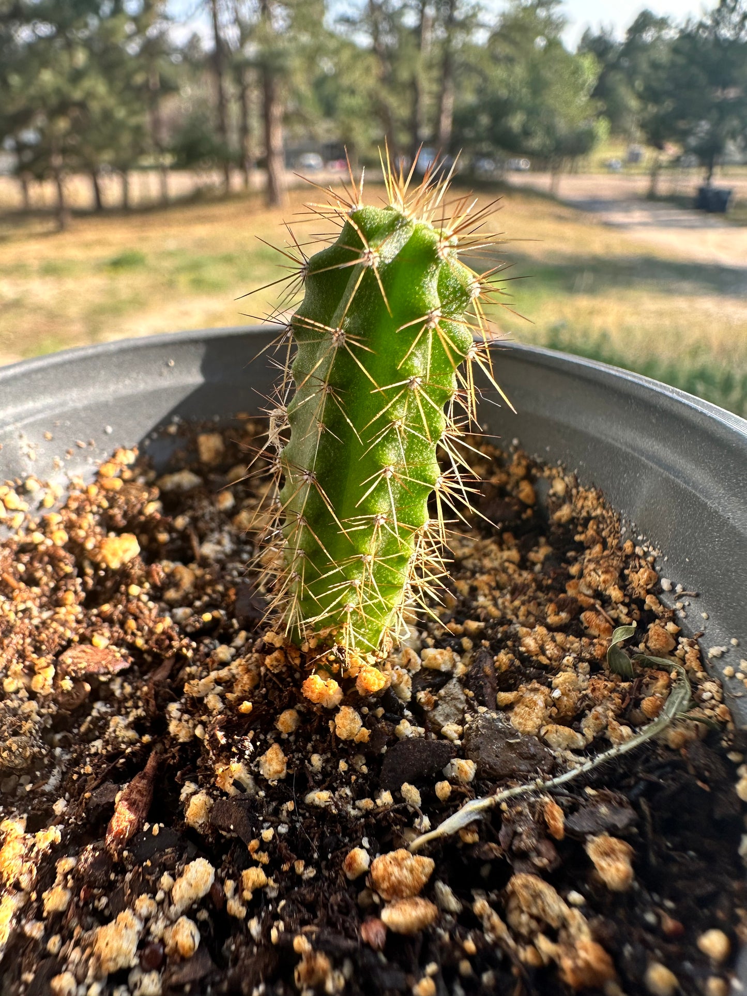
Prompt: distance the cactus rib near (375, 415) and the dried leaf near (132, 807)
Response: around 5.6 centimetres

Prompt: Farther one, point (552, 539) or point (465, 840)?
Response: point (552, 539)

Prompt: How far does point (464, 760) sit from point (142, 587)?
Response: around 6.1 centimetres

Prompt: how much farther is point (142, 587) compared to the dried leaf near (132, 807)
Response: around 3.3 centimetres

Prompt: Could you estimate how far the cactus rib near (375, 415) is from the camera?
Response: around 9.5 centimetres

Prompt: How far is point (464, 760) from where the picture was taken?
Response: around 9.7 centimetres

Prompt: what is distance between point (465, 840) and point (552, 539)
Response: around 5.9 centimetres

